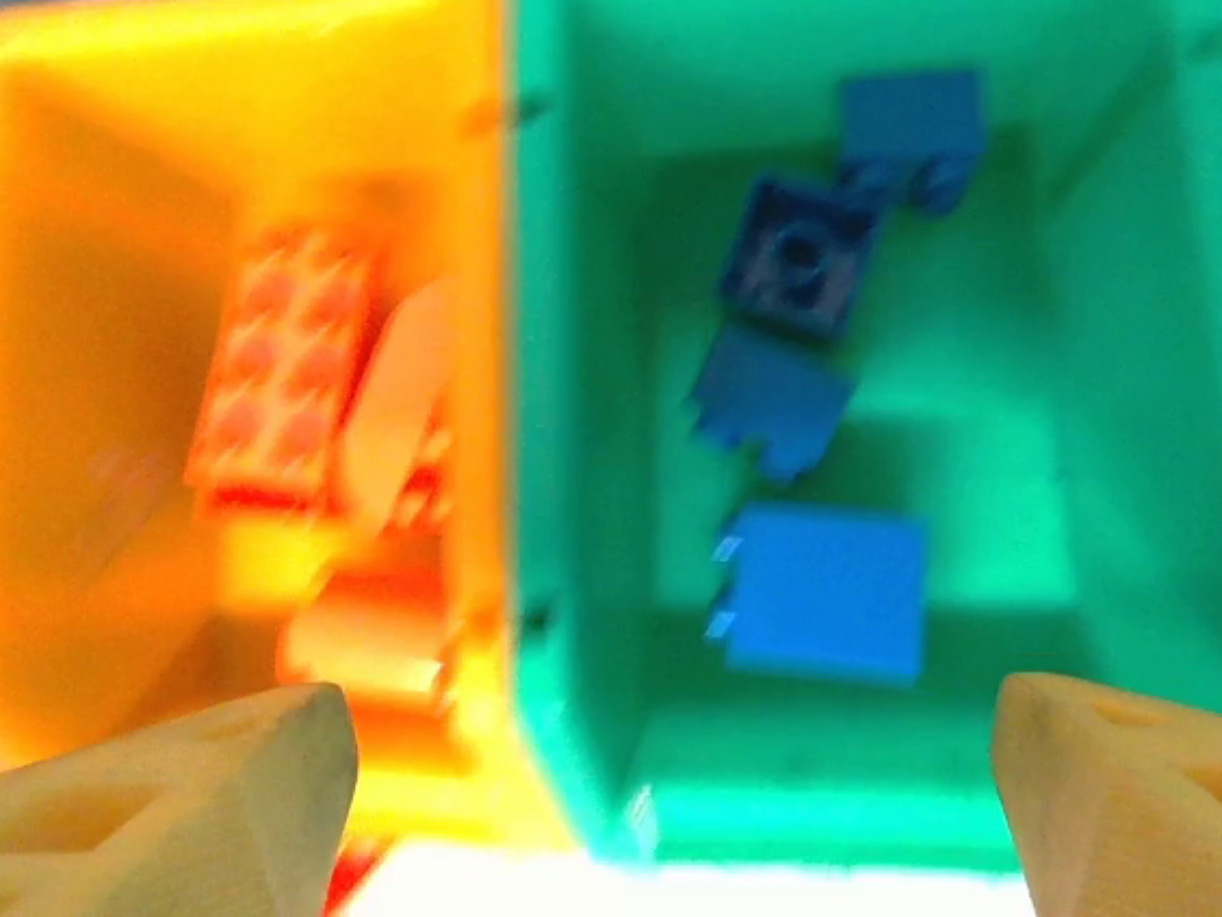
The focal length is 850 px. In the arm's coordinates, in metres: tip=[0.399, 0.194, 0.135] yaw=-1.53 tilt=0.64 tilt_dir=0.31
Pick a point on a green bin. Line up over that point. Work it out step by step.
Green bin: pixel (1134, 311)
Spot straight below the gripper: (748, 636)
Offset right in the picture: about 0.074 m
Offset up in the picture: about 0.059 m
Picture right, in the arm's axes = (cos(yaw), sin(yaw)) = (cos(-1.53), sin(-1.53)) = (0.041, -0.999)
Picture up, in the arm's axes = (-sin(yaw), cos(yaw)) = (0.999, 0.041)
Move = offset right * picture right + offset up * picture up = 0.074 * (0.041, -0.999) + 0.059 * (0.999, 0.041) = (0.062, -0.072) m
New position = tip + move = (0.399, 0.194) + (0.062, -0.072) = (0.461, 0.122) m
Length of the move = sqrt(0.062^2 + (-0.072)^2) = 0.095 m
Lined up to begin with (within 0.02 m)? 0.095 >= 0.02, so no
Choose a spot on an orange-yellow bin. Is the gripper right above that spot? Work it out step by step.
Orange-yellow bin: pixel (94, 202)
Spot straight below the gripper: (748, 636)
Offset right in the picture: about -0.145 m
Offset up in the picture: about 0.100 m
Picture right, in the arm's axes = (cos(yaw), sin(yaw)) = (cos(-1.53), sin(-1.53)) = (0.041, -0.999)
Picture up, in the arm's axes = (-sin(yaw), cos(yaw)) = (0.999, 0.041)
Move = offset right * picture right + offset up * picture up = -0.145 * (0.041, -0.999) + 0.100 * (0.999, 0.041) = (0.094, 0.149) m
New position = tip + move = (0.399, 0.194) + (0.094, 0.149) = (0.493, 0.343) m
Length of the move = sqrt(0.094^2 + 0.149^2) = 0.176 m
Lined up (within 0.02 m)? 0.176 >= 0.02, so no
